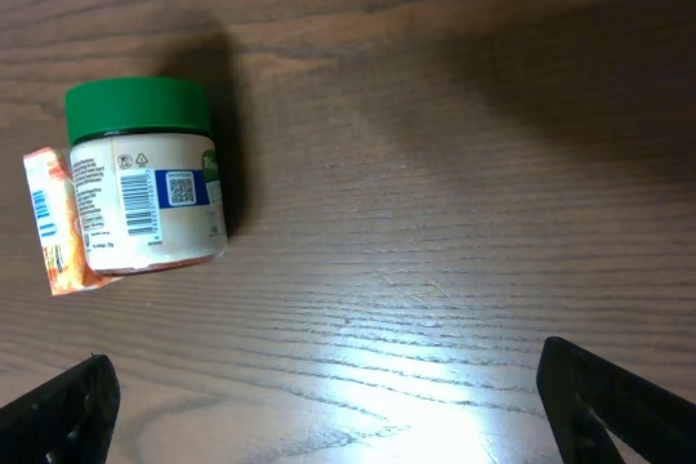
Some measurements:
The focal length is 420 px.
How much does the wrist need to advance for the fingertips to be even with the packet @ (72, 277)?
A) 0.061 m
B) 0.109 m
B) 0.109 m
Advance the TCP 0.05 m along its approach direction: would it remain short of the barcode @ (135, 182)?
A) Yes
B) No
A) Yes
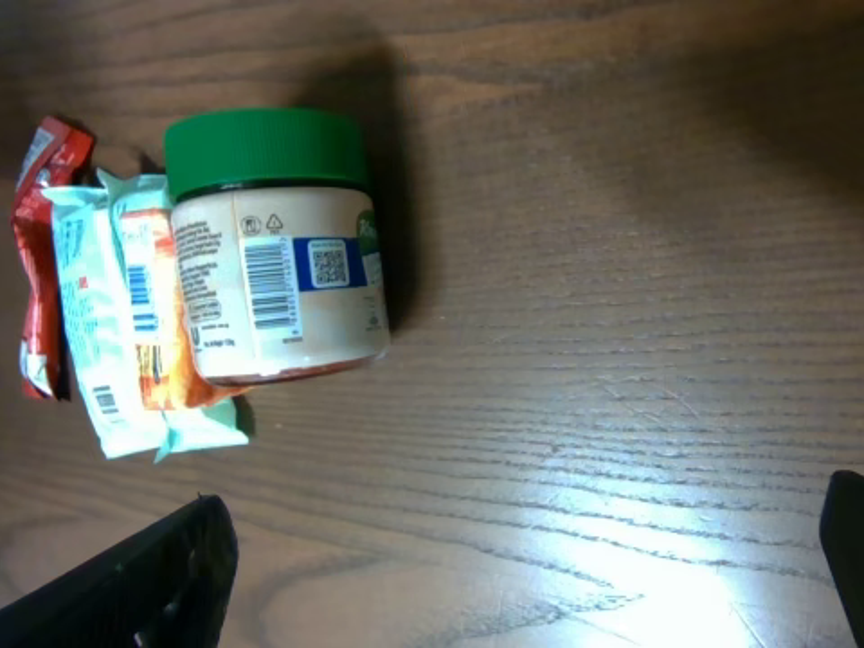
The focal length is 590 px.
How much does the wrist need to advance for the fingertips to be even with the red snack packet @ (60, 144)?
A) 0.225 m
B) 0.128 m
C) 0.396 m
A) 0.225 m
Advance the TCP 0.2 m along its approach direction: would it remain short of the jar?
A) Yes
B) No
B) No
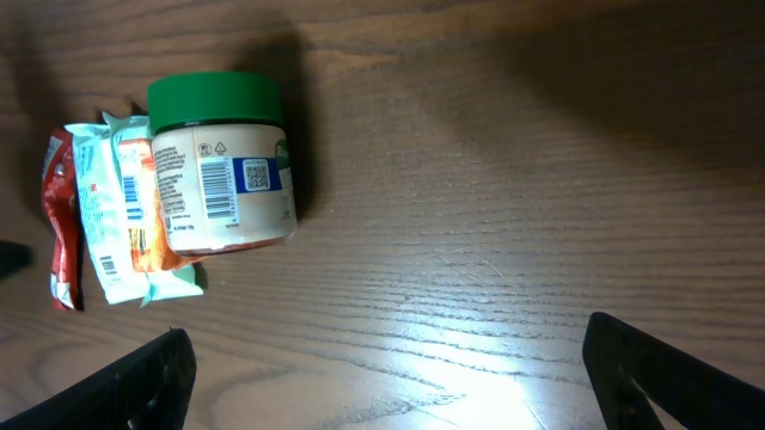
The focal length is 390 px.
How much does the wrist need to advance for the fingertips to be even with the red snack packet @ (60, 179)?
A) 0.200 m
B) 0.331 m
A) 0.200 m
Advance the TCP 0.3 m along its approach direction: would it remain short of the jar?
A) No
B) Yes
A) No
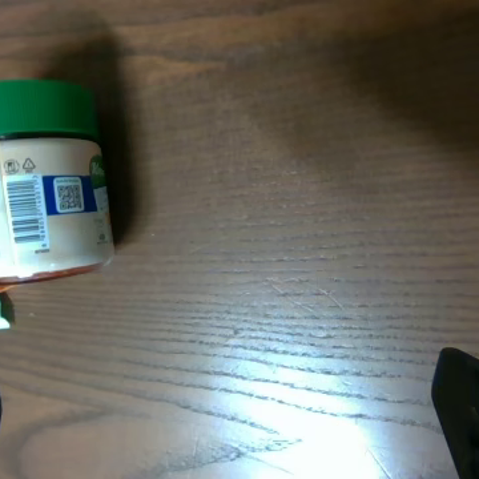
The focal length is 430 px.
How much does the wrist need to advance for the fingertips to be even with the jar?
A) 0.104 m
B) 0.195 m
A) 0.104 m
